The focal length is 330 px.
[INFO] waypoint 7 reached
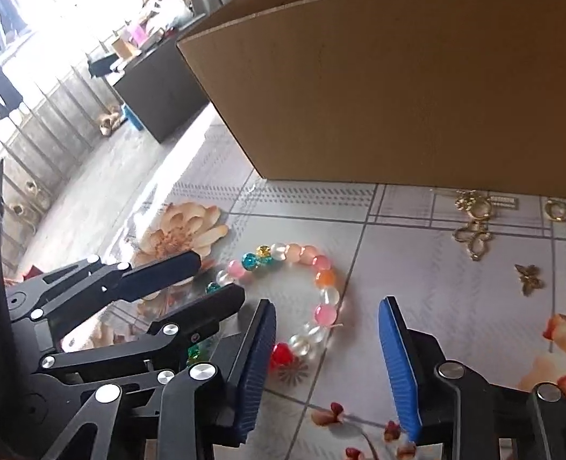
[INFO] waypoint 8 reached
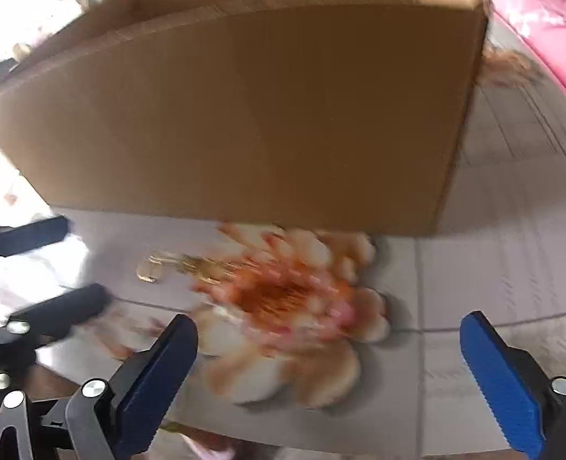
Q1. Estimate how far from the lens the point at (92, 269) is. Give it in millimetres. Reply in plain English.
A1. Seen from the camera, the point at (92, 269) lies at a depth of 178 mm.

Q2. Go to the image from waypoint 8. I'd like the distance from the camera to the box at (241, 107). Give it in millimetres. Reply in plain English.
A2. Seen from the camera, the box at (241, 107) lies at a depth of 101 mm.

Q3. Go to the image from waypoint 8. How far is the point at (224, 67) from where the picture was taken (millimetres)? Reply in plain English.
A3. The point at (224, 67) appears at a camera distance of 88 mm.

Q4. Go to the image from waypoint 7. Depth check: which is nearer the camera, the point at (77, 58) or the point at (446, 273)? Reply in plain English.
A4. Checking the point at (77, 58) against the point at (446, 273), the one with less depth is the point at (446, 273).

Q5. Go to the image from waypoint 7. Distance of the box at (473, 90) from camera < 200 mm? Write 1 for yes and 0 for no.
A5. 1

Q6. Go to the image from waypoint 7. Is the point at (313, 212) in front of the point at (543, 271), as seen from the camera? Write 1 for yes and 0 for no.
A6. 0

